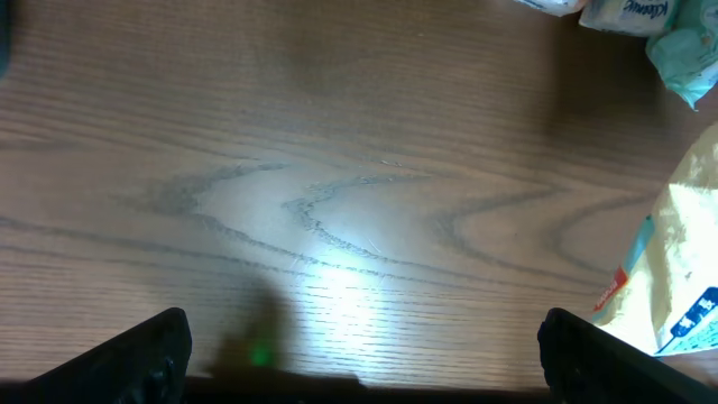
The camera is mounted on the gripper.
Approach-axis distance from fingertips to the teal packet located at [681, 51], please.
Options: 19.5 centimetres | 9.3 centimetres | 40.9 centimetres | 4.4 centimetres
19.5 centimetres
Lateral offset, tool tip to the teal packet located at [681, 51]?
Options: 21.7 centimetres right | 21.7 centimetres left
21.7 centimetres right
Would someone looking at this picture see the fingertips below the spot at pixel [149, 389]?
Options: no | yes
no
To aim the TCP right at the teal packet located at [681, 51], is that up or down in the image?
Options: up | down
up
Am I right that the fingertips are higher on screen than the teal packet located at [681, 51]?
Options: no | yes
no
